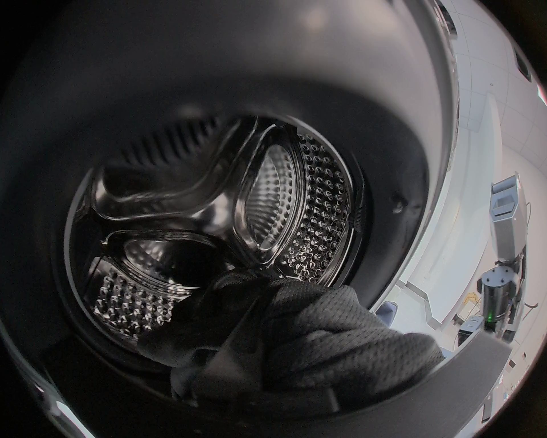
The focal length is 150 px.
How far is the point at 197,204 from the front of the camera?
26.7cm

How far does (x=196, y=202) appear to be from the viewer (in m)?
0.265

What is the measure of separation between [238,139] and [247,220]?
0.180 meters

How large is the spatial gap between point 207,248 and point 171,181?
16.9 cm

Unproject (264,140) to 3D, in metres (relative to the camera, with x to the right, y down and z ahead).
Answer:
(-0.019, -0.174, 0.306)

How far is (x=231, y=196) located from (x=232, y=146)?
0.100 metres

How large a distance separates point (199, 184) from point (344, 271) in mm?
289

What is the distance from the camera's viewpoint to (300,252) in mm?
420

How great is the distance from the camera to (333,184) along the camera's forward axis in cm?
32.5

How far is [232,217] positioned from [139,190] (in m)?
0.197

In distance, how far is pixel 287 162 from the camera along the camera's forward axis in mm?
379

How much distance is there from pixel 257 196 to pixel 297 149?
5.99 inches

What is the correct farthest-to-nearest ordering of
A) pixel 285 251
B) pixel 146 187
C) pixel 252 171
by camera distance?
1. pixel 285 251
2. pixel 252 171
3. pixel 146 187

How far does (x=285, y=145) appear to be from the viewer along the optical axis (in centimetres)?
34.2

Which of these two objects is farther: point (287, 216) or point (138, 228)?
point (287, 216)

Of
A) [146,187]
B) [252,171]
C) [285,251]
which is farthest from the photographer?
[285,251]

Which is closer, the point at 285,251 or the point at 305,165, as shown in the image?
the point at 305,165

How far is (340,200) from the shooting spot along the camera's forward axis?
1.049 ft

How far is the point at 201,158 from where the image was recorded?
0.249 meters

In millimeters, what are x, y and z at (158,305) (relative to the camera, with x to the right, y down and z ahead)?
(-267, 202, 261)

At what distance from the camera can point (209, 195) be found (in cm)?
27.1

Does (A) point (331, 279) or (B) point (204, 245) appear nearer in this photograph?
(A) point (331, 279)

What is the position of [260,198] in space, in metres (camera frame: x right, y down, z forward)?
(-0.031, -0.050, 0.373)
